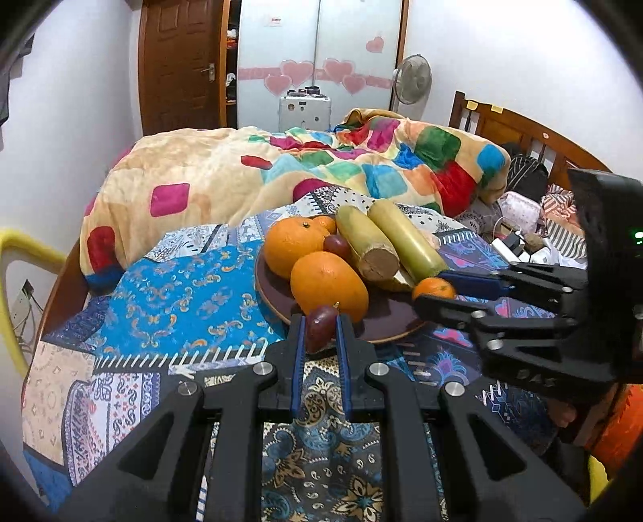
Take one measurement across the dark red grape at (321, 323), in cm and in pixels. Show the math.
Actual size ≈ 2.2 cm
Edge pixels: (321, 350), (322, 306)
Size in the image = √((322 − 321)² + (350 − 306)²) = 44 px
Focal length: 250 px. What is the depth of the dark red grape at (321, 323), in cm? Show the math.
Depth = focal length × actual size / size in the image = 250 × 2.2 / 44 = 12.5 cm
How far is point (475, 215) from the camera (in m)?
0.655
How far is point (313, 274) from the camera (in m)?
0.167
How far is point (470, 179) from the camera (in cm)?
56.7
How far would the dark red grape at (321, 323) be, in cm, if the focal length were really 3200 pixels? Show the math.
Depth = focal length × actual size / size in the image = 3200 × 2.2 / 44 = 160.0 cm
